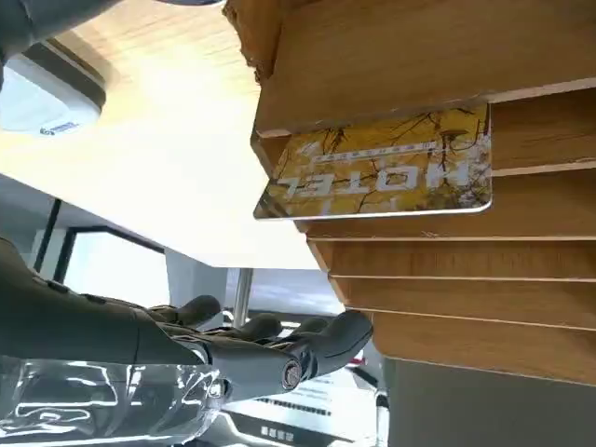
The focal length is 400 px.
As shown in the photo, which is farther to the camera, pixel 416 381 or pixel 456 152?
pixel 416 381

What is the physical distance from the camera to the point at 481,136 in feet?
0.302

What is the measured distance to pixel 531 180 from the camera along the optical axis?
0.132 metres

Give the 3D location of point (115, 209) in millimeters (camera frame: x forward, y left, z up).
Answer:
(474, 225, 18)

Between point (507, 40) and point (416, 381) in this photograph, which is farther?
point (416, 381)

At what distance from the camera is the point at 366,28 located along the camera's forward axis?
0.121m

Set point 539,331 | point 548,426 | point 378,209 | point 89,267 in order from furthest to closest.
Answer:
1. point 89,267
2. point 548,426
3. point 539,331
4. point 378,209

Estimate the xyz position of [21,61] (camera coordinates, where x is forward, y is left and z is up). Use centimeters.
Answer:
(19.1, 14.0, 8.2)

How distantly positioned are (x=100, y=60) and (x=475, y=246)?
0.706 ft

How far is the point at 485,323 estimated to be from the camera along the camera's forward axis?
0.185m

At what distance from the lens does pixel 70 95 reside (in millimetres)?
214

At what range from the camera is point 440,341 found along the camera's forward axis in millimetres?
190

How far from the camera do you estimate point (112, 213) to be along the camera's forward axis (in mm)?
492

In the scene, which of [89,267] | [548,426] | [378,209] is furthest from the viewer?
[89,267]

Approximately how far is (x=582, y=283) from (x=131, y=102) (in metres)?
0.256

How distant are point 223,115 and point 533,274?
0.196 meters

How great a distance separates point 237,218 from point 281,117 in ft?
1.161

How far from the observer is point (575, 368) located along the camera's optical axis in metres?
0.168

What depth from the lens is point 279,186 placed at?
0.105 meters

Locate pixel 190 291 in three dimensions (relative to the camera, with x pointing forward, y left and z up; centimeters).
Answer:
(143.1, 39.3, -24.6)

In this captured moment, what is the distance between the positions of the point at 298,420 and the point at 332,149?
6.983 meters

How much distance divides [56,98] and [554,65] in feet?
0.742

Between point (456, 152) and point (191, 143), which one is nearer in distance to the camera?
point (456, 152)
